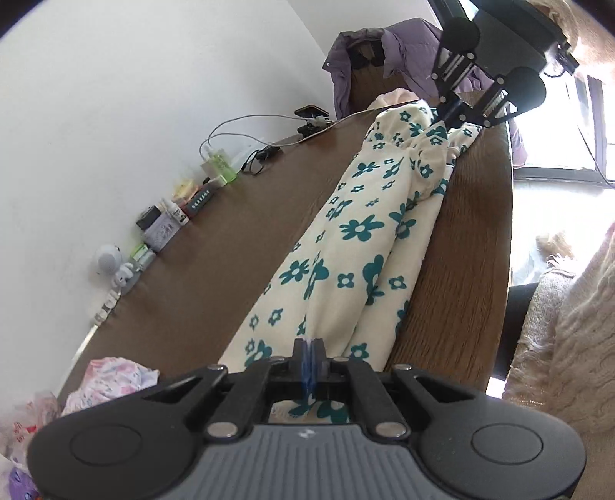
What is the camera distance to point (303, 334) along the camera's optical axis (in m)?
0.17

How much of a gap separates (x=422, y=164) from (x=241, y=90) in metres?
0.89

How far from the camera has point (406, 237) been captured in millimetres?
216

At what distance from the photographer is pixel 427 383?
0.266 ft

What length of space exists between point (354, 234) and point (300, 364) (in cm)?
12.1

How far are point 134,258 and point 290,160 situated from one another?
45.3cm

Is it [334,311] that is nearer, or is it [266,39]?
[334,311]

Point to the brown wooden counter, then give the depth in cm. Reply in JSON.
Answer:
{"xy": [231, 245], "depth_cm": 41.2}

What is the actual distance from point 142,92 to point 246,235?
0.65m

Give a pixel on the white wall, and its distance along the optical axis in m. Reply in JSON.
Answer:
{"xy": [135, 95], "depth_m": 0.589}

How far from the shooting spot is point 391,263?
0.21 m

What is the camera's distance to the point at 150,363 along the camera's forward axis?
12.55 inches

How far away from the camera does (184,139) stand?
73.2 cm

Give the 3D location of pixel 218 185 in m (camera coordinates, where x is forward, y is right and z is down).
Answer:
(0.734, -0.248, -0.257)

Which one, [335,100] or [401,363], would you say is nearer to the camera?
[401,363]

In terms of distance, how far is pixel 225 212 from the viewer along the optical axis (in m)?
0.55

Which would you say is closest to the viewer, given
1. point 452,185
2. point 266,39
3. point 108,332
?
point 452,185

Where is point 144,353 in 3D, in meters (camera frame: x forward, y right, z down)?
(0.347, -0.231, 0.105)

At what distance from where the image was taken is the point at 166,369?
291 mm
